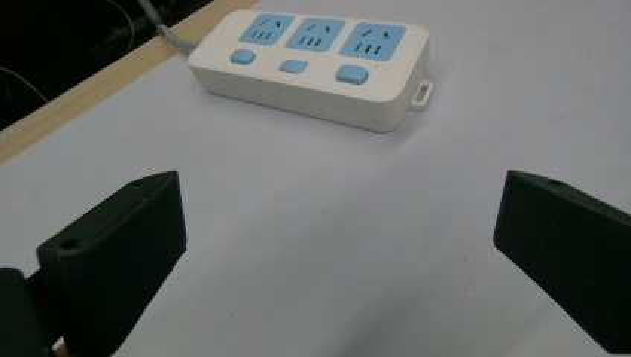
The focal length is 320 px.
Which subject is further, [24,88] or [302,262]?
[24,88]

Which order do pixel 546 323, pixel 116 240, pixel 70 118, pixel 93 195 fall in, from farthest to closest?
1. pixel 70 118
2. pixel 93 195
3. pixel 546 323
4. pixel 116 240

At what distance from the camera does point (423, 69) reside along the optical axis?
0.683ft

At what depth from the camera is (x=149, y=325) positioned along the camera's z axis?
0.169 meters

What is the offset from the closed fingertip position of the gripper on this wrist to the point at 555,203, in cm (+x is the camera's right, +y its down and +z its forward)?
(4.7, 0.4, -3.6)

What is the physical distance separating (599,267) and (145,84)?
12.84 inches

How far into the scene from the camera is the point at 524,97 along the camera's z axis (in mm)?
195

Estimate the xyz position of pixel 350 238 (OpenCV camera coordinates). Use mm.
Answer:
(18, 32, 171)

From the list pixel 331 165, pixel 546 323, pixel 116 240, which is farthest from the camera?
pixel 331 165

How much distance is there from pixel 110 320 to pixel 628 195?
8.29 inches

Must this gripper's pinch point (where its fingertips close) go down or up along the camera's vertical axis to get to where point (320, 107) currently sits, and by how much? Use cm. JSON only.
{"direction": "up", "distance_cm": 4.8}

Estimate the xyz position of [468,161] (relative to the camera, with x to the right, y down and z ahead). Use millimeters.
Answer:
(85, -10, 180)

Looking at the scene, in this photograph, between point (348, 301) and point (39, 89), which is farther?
point (39, 89)

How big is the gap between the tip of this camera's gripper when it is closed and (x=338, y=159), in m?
0.089

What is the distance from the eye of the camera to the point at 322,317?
6.04 inches

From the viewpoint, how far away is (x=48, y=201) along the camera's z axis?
23.6 centimetres

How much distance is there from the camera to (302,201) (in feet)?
0.622

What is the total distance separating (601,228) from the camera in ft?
0.219

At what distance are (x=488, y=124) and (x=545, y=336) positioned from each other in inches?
4.49

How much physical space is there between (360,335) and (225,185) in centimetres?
12.1

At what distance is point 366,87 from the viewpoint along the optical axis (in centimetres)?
18.7

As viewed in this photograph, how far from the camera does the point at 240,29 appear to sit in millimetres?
249

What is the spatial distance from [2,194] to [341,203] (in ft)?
0.884

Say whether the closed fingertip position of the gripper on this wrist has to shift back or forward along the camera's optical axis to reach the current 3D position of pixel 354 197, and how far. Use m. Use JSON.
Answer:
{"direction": "forward", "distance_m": 0.072}

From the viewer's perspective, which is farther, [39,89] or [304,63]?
[39,89]

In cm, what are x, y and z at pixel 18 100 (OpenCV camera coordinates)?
(-115.8, -30.6, 125.0)

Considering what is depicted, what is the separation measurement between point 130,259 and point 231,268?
0.112 meters
